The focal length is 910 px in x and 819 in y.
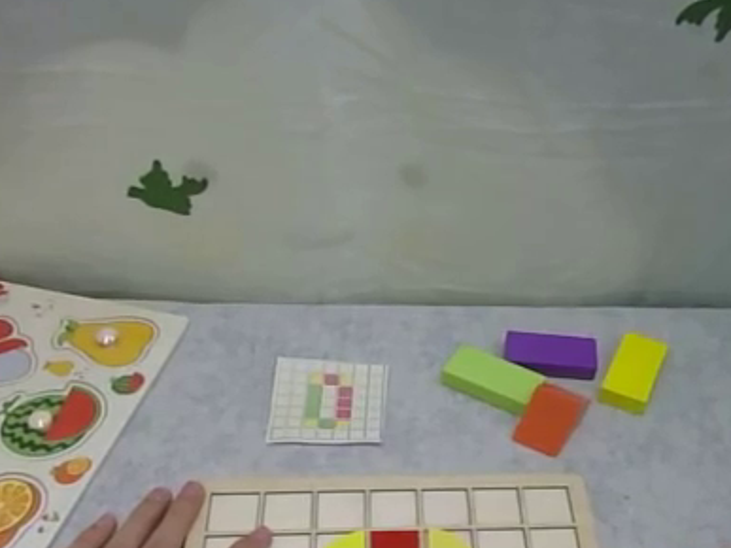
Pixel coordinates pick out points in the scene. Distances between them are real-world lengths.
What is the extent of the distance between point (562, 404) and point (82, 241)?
335 millimetres

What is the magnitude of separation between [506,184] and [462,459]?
0.648ft

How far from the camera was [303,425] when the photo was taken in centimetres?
54.8

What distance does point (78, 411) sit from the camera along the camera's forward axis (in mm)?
550

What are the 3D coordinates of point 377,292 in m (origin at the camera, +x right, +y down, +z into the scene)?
(0.010, 0.015, 0.651)

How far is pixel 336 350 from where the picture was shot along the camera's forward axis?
0.594m

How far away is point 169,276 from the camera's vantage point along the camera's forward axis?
0.642 meters

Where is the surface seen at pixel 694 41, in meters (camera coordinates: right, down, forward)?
(0.180, -0.141, 0.494)

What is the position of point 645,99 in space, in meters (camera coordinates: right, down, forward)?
(0.163, -0.112, 0.523)

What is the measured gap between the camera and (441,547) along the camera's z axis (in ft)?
1.549

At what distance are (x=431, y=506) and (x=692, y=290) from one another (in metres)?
0.287

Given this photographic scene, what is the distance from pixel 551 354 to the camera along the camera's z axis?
0.582 metres

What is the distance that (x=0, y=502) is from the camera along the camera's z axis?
0.501m

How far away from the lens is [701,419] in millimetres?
551

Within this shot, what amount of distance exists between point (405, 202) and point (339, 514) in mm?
229

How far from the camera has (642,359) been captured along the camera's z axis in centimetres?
57.3
